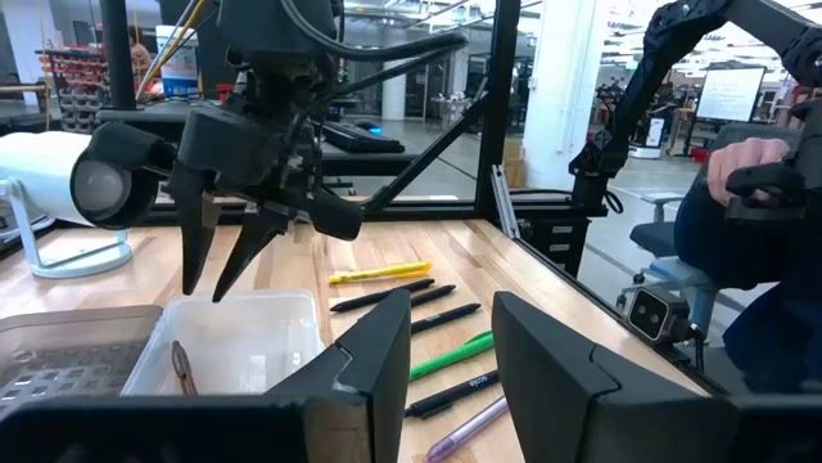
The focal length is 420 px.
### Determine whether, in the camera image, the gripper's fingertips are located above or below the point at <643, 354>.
above

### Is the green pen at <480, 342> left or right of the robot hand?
right

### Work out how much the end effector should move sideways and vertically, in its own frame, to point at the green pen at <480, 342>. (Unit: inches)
right: 2.2 in, then down: 7.6 in

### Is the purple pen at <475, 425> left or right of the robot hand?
right

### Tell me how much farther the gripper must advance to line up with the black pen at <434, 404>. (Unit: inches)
7.1 in

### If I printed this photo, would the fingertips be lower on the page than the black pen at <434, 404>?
no

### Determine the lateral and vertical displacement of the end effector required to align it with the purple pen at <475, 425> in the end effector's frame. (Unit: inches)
right: 1.4 in, then down: 7.6 in

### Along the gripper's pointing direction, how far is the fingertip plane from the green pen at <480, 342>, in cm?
26.5 cm

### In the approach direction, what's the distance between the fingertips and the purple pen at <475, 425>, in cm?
15.6 cm

